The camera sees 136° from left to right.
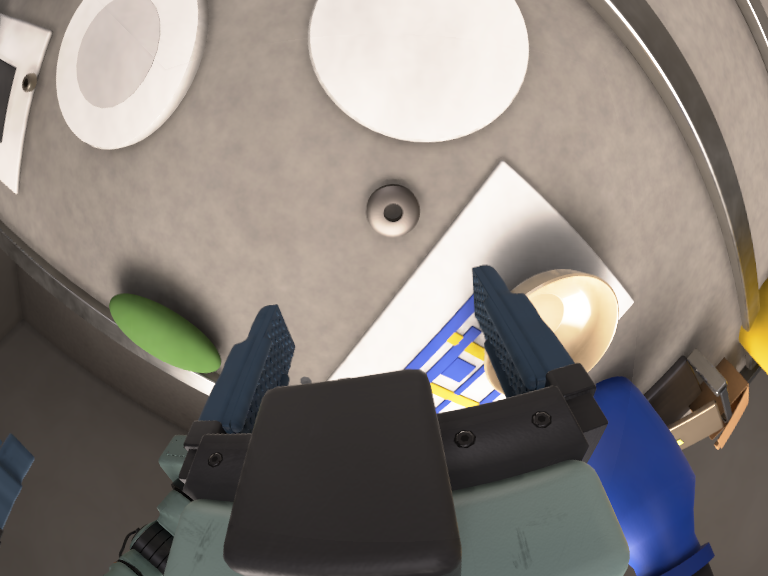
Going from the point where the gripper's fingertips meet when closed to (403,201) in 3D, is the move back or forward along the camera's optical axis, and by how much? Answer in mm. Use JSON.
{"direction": "forward", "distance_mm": 93}

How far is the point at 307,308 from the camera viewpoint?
0.31 m

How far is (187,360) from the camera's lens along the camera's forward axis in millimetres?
287

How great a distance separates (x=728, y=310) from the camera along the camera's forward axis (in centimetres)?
35.2

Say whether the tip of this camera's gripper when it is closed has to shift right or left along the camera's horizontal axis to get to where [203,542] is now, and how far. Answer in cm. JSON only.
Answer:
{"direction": "left", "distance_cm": 3.5}

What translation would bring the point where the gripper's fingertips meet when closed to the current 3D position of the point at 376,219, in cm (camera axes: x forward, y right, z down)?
(9.9, -0.3, -6.6)

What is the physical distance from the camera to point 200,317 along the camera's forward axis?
1.014 ft

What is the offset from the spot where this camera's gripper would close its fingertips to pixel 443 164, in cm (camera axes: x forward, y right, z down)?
(8.8, 5.1, -11.0)

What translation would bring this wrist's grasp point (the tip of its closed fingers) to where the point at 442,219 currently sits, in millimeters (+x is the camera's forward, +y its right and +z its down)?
(111, 53, -69)

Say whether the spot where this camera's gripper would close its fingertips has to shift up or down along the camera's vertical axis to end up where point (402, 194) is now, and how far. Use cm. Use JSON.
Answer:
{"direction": "up", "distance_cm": 8.4}

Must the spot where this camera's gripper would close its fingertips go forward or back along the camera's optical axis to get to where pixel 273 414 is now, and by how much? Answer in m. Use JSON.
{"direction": "back", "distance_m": 0.108}

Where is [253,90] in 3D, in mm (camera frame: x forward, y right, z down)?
(208, -103, -155)

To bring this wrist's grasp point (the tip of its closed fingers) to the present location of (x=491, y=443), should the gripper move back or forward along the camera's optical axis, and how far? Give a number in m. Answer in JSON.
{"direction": "back", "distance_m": 0.098}

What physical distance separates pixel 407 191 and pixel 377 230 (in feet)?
0.13

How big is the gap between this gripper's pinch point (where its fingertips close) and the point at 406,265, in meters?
0.14

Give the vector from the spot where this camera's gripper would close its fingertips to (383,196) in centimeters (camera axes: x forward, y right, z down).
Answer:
(9.0, 0.3, -8.3)

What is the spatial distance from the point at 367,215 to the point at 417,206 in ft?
0.14

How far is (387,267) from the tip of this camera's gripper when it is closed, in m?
0.14

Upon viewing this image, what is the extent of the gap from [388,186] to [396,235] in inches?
1.65

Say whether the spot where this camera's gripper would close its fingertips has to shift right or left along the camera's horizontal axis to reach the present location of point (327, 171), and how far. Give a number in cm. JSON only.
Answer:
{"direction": "left", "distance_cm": 4.2}
